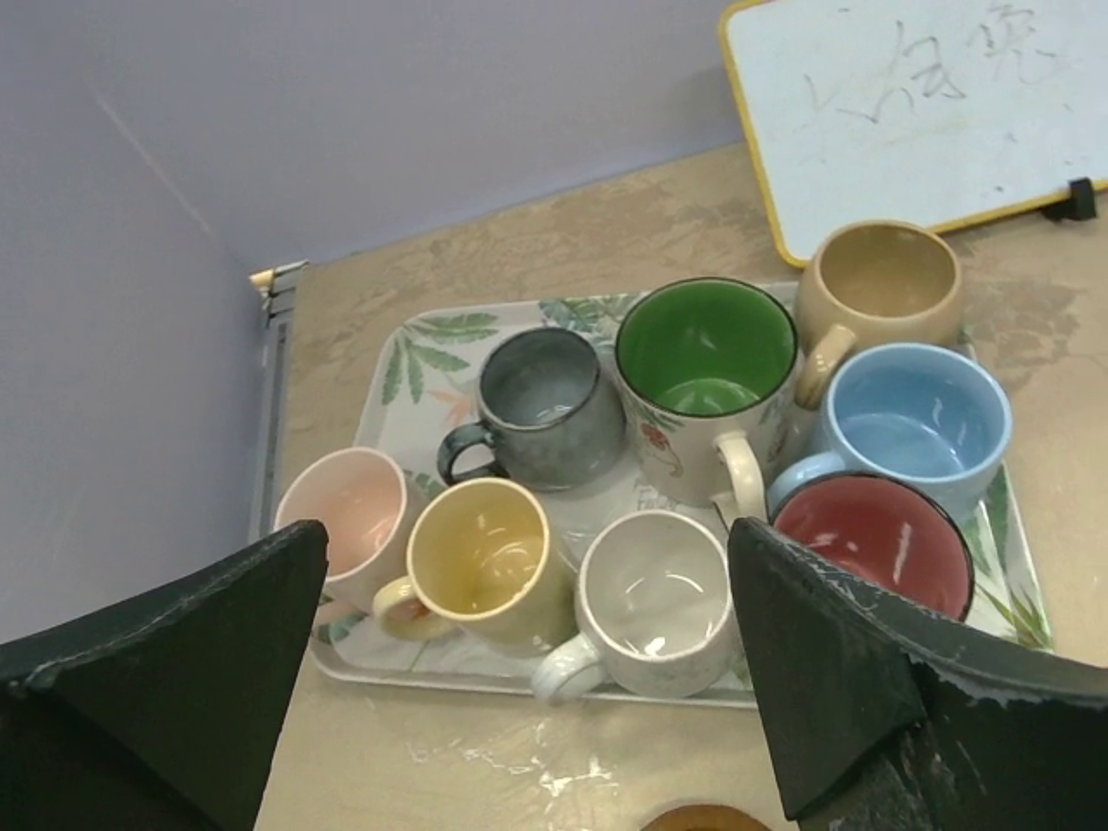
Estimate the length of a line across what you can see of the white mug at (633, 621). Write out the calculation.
Real span ≈ 9.0 cm
Opposite edges: (629, 515), (637, 693)
Span in pixels = √((637 - 629)² + (693 - 515)²) = 178 px
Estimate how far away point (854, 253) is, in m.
0.445
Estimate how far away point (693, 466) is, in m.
0.397
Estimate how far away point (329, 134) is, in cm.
60.1
